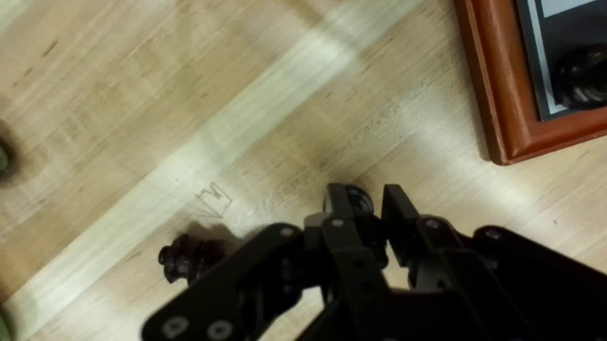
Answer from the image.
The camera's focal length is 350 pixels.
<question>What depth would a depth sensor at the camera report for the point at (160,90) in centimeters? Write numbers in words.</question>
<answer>nineteen centimetres</answer>
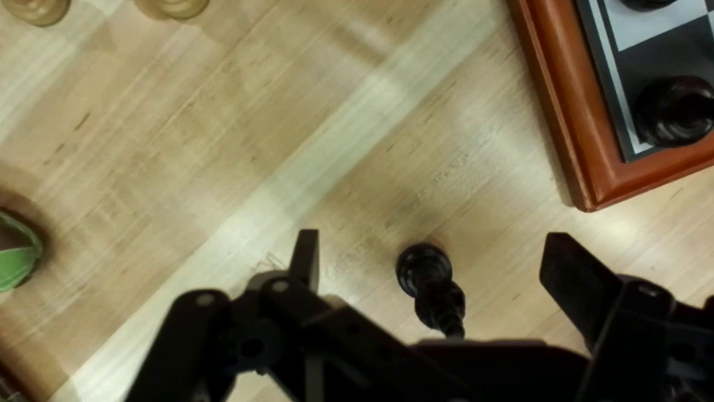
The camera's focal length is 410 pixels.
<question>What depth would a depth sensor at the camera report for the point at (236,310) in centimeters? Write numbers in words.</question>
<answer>eleven centimetres</answer>
